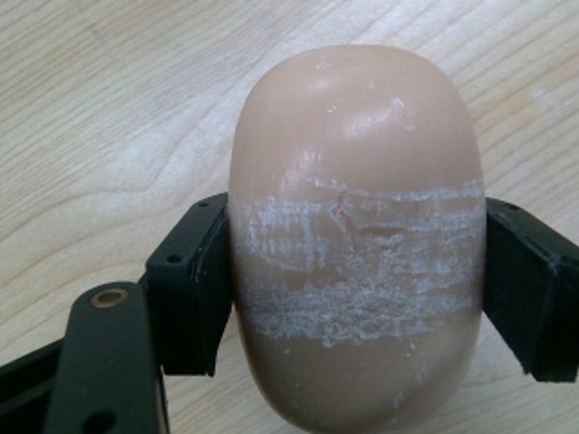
In the comparison between the spot at x=180, y=113 and the tan oval soap bar at x=353, y=235, the closer to the camera is the tan oval soap bar at x=353, y=235.
From the viewpoint of this photo, the spot at x=263, y=169 is 7.1 centimeters away.
The depth at the spot at x=373, y=246 is 6.7 centimeters.
The distance between the lens and the spot at x=473, y=382 is 13.5 centimeters.
From the camera's viewpoint, the farther of the spot at x=543, y=91 and the spot at x=304, y=134 is the spot at x=543, y=91.
The depth of the spot at x=17, y=26 is 13.4 centimeters.
